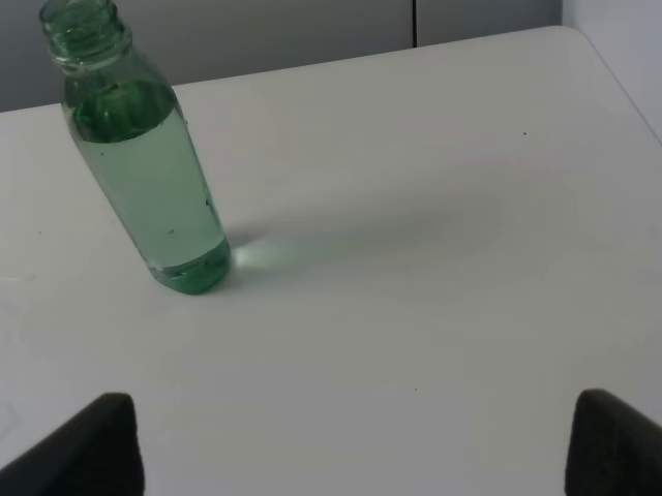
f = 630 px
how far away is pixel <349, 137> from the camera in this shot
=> The depth is 22.6 inches.
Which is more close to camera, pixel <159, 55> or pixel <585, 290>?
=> The closer one is pixel <585, 290>.
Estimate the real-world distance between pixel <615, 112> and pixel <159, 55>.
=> Around 20.2 inches.
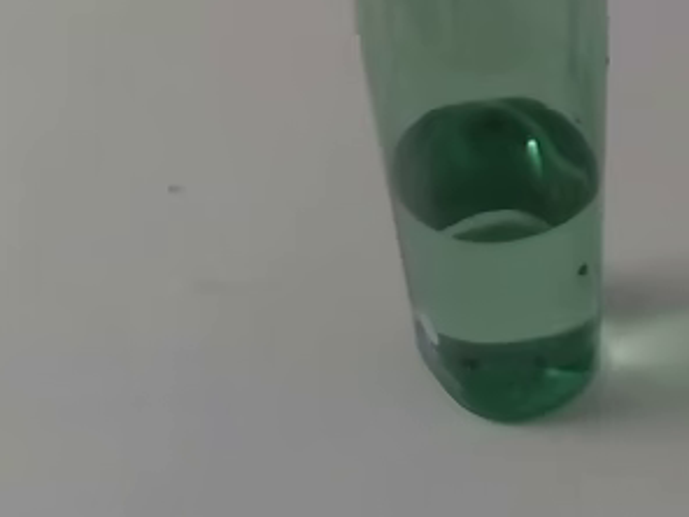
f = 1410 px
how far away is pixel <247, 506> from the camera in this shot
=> The depth is 17.7 inches.
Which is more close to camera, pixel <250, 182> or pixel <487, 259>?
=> The closer one is pixel <487, 259>.
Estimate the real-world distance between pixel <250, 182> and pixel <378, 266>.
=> Around 2.6 inches.
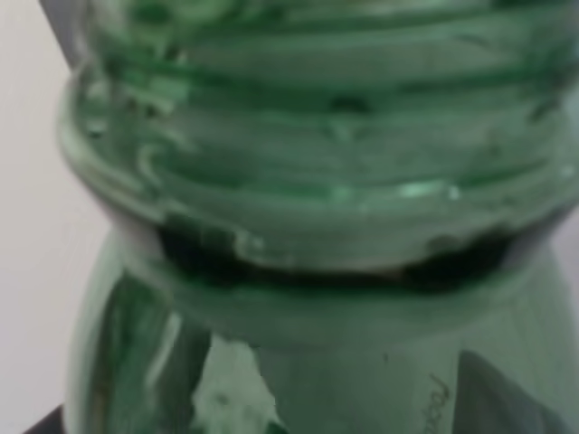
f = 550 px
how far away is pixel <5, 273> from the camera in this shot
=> The depth is 10.2 inches.
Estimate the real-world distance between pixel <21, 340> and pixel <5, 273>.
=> Around 1.3 inches.
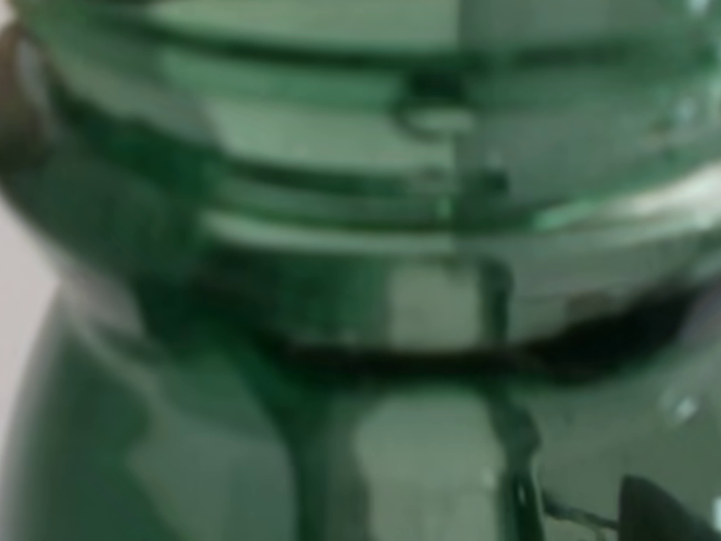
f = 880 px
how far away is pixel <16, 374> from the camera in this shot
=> The depth is 9.6 inches.
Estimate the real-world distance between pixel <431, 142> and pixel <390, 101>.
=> Around 0.7 inches.
